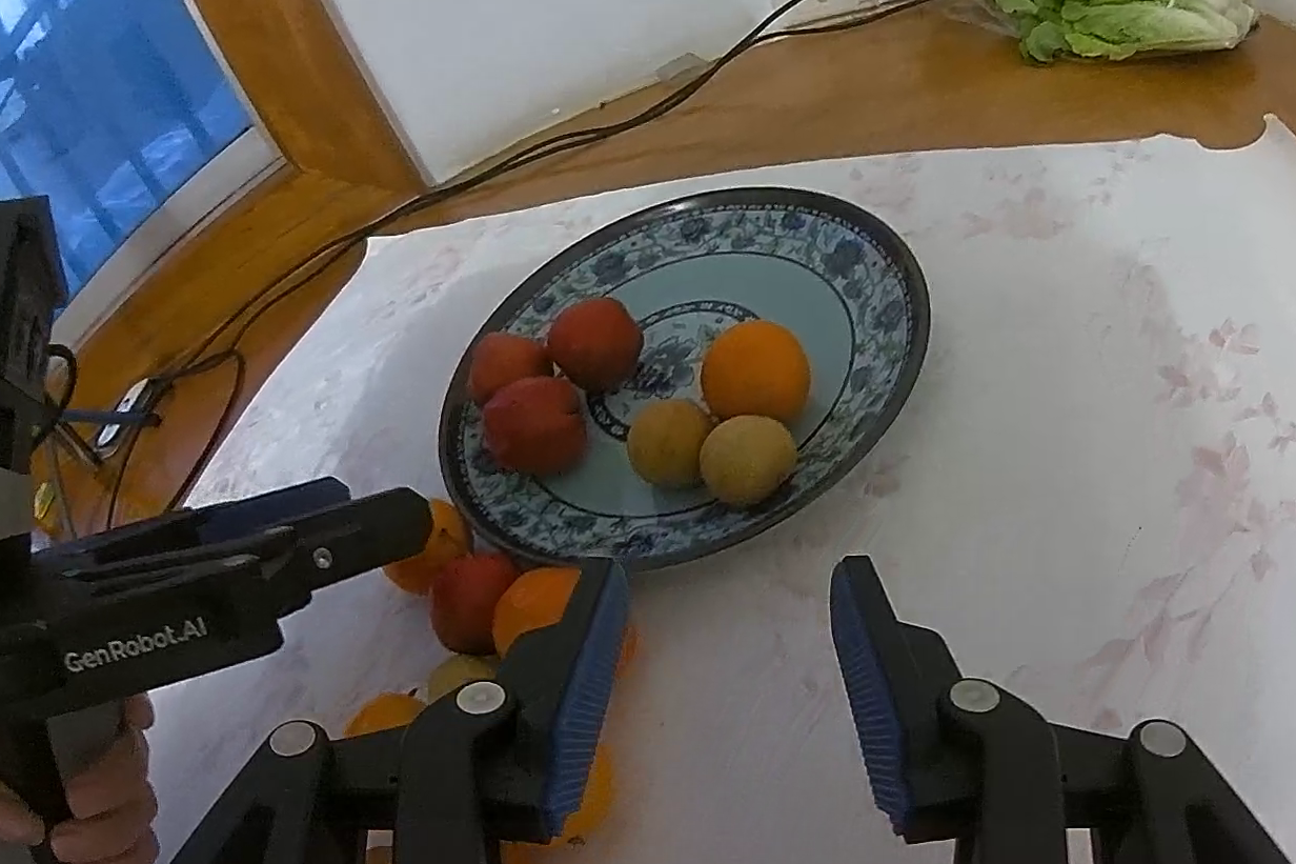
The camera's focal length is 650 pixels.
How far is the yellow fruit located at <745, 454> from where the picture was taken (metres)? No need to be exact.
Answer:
0.16
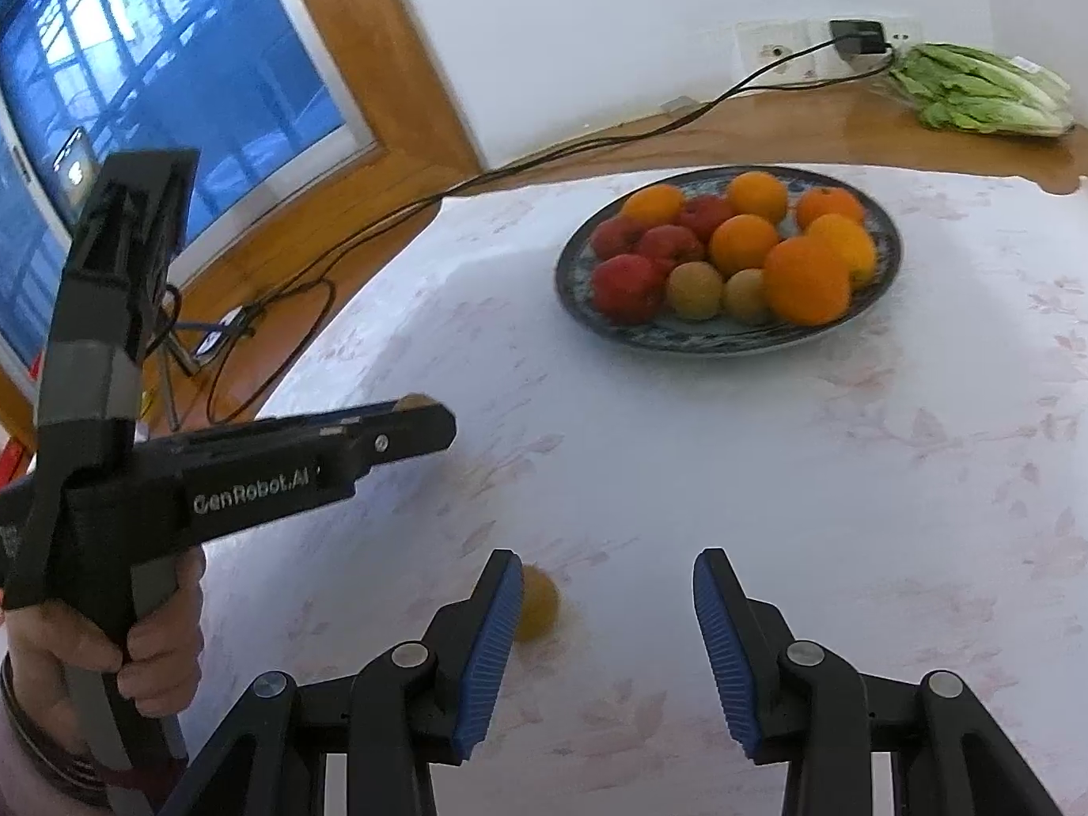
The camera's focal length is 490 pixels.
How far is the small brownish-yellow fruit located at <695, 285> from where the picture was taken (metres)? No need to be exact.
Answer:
0.19
